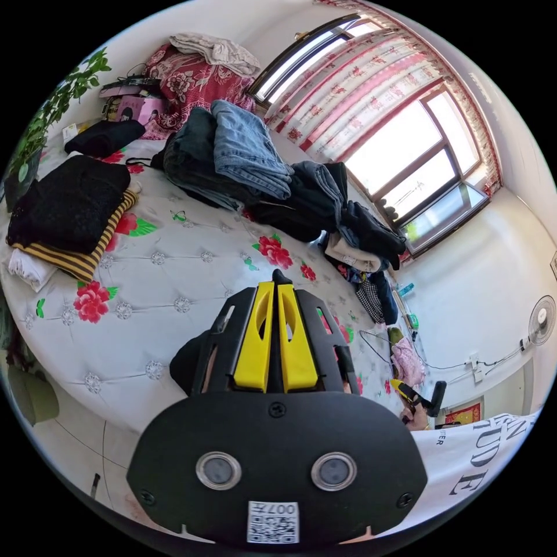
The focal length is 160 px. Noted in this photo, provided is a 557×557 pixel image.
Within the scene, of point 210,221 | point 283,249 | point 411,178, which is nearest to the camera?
point 210,221

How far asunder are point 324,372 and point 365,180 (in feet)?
8.763

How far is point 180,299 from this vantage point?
0.345 m

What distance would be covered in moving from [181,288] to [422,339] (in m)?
2.704

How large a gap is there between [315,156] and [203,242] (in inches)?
73.06

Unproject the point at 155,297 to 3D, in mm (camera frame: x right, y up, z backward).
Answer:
(-284, -33, -306)

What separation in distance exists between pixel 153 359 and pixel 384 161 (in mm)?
2843

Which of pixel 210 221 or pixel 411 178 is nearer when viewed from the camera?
pixel 210 221

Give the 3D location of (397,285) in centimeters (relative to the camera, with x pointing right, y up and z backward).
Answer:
(187.3, -3.0, -225.6)

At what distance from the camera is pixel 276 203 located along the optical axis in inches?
28.02

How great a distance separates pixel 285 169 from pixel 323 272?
53.0 cm

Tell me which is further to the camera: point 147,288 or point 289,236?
point 289,236

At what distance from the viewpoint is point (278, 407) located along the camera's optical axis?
0.160 feet

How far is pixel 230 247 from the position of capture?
53.1 cm

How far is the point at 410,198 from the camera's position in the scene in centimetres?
189.8

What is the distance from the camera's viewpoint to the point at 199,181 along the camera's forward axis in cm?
49.2

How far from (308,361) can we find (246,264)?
1.635 ft

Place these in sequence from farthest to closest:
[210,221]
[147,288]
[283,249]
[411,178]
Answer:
1. [411,178]
2. [283,249]
3. [210,221]
4. [147,288]

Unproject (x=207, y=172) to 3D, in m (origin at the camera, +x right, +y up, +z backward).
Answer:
(-0.251, 0.375, -0.449)

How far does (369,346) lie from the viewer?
79.1cm

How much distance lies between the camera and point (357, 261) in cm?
86.3

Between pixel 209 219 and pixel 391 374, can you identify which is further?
pixel 391 374

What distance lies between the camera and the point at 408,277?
2186 mm
